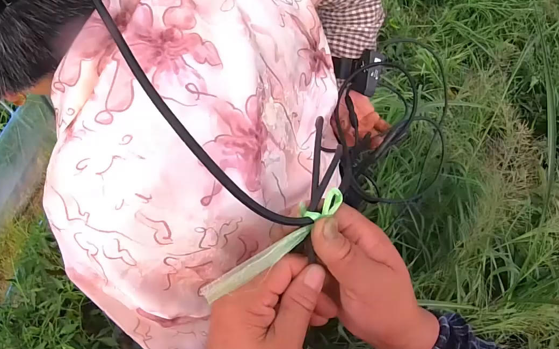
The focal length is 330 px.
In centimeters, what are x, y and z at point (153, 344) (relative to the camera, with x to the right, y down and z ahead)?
(-12.9, 17.4, 28.9)

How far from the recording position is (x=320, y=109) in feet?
1.120

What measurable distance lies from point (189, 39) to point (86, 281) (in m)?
0.209

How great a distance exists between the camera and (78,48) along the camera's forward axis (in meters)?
0.179

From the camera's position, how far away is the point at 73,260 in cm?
21.9

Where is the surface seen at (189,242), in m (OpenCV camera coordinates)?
(-0.067, 0.050, 0.237)

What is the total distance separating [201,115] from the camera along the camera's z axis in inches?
8.62

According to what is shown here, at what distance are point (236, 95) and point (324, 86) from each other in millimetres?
146

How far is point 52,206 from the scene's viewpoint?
0.660 ft

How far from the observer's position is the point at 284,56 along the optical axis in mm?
283

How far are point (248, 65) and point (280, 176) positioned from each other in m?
0.097

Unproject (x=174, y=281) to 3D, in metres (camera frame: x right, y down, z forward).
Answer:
(-0.085, 0.087, 0.251)

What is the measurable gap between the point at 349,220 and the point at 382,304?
6.0 centimetres

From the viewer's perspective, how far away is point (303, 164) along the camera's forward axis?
1.017ft

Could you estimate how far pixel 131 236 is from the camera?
0.212 metres

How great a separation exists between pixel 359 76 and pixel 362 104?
0.054 meters

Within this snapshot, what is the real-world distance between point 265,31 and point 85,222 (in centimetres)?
20.6

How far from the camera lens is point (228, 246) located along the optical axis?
0.262m
